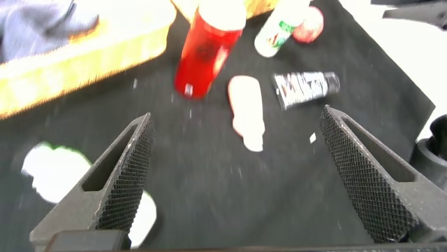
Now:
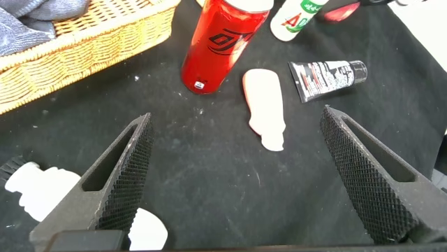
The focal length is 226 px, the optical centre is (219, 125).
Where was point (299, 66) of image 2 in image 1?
[280, 78]
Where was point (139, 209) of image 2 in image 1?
hidden
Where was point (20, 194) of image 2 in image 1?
[32, 178]
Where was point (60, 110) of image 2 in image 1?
[68, 111]
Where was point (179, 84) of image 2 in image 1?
[171, 90]
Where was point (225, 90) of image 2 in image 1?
[212, 96]
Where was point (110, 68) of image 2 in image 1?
[112, 76]
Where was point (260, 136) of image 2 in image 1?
[242, 137]
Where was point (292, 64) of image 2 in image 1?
[274, 76]
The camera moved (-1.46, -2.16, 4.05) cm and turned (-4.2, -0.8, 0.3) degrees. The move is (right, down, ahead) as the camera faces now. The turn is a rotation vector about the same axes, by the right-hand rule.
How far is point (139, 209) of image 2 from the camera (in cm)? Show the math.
Match in image 1: hidden, so can't triangulate
Depth ≈ 20.5 cm
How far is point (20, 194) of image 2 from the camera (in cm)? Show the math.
Match in image 1: (32, 178)
Lens distortion: small
Corrected for the turn = (32, 178) rotated by (4.2, 0.8, -0.3) degrees = (40, 161)
Parallax in y = 161 − 194 = -33 px
Pixels from centre = 161 − 125 = 36 px
Depth = (focal length × move down − pixels from centre × move ahead) / parallax = (226 × (-2.16) − 36 × 4.05) / (-33) = (-488.16 − 145.8) / (-33) = -633.96 / (-33) = 19.2 cm
